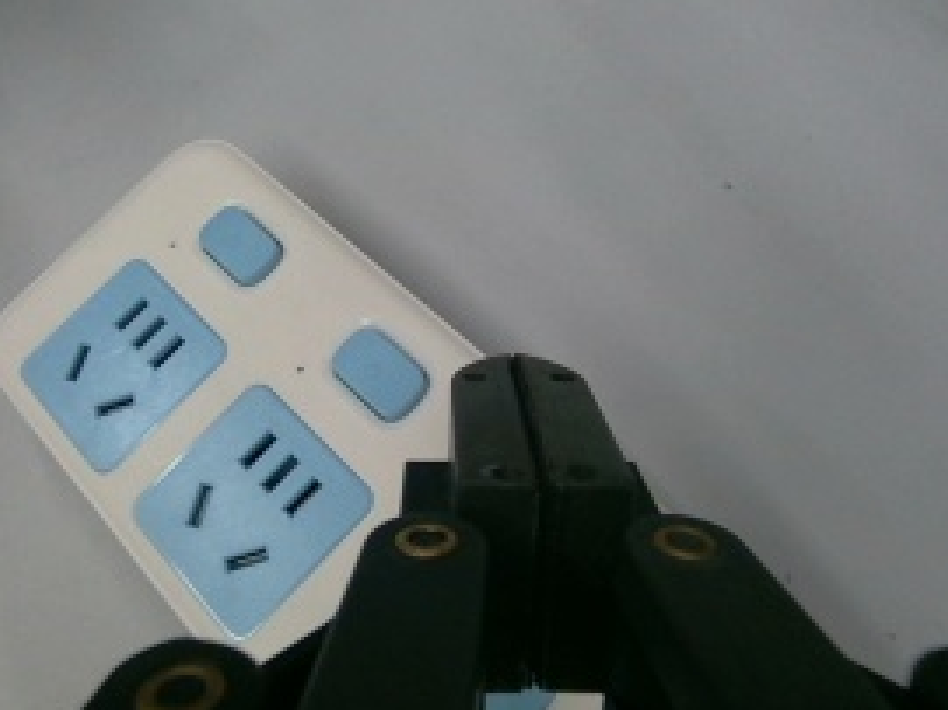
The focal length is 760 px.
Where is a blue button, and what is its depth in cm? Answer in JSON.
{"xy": [379, 372], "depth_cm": 13.9}
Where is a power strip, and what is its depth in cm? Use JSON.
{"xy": [225, 365], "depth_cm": 14.7}
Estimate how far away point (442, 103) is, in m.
0.20
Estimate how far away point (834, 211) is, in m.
0.16
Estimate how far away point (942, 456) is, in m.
0.14
